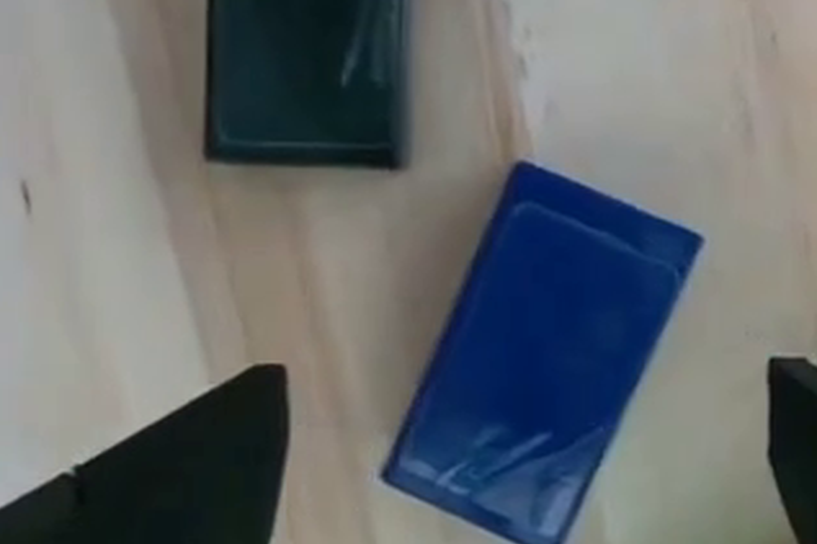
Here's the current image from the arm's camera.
The true width of the small navy block is 3.4 cm.
The range from the camera to the small navy block is 14.4 cm.
